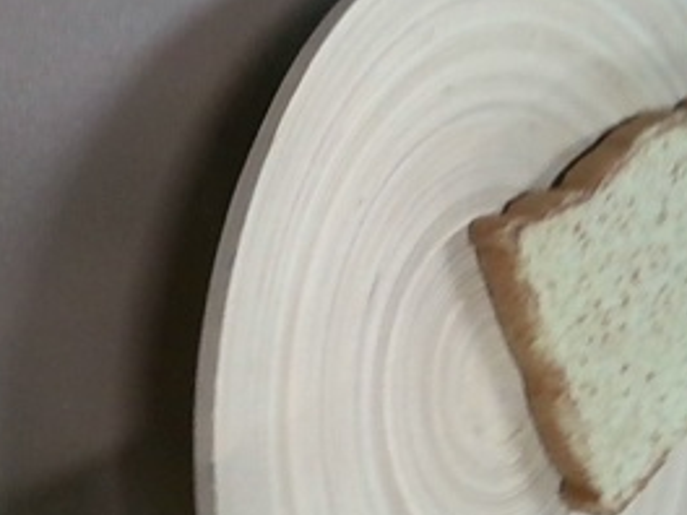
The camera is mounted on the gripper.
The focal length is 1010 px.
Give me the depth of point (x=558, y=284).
34 cm.
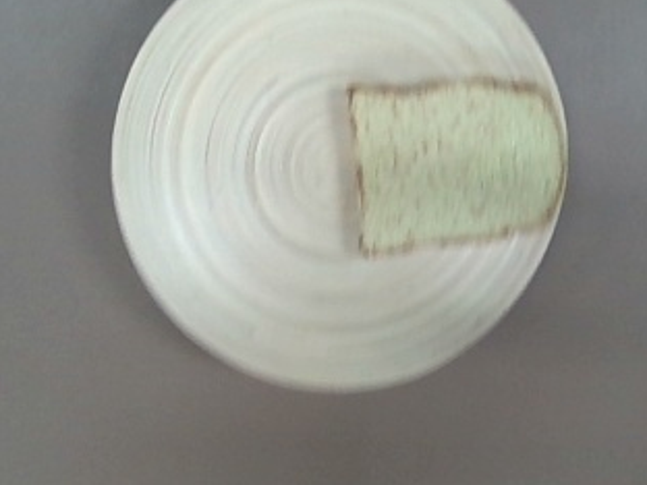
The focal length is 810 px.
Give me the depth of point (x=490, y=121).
53 cm.
